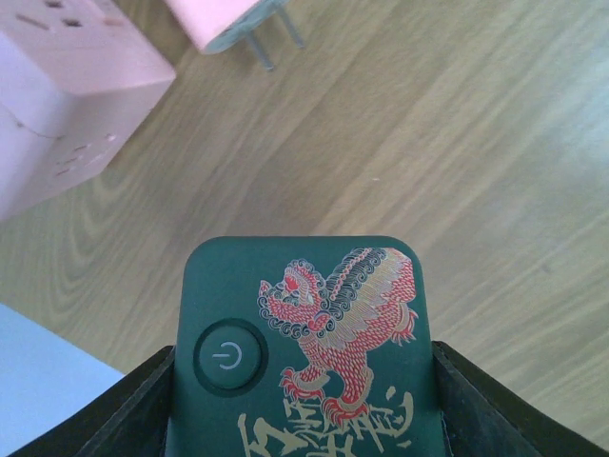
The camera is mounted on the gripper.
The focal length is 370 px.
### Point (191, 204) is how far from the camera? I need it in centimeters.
It's 16.6 cm away.

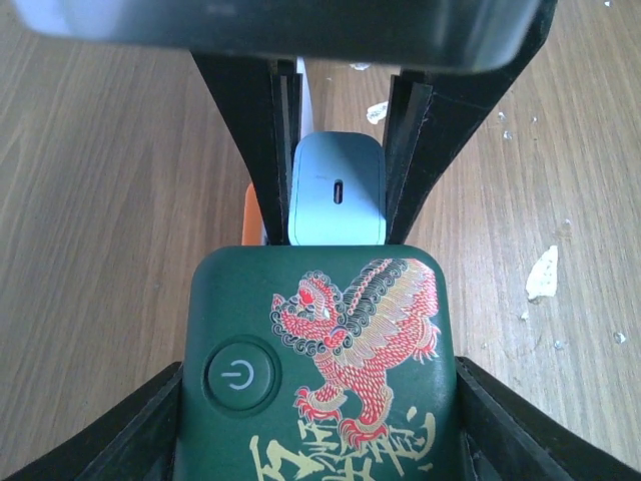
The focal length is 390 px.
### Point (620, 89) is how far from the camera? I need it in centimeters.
It's 22.2 cm away.

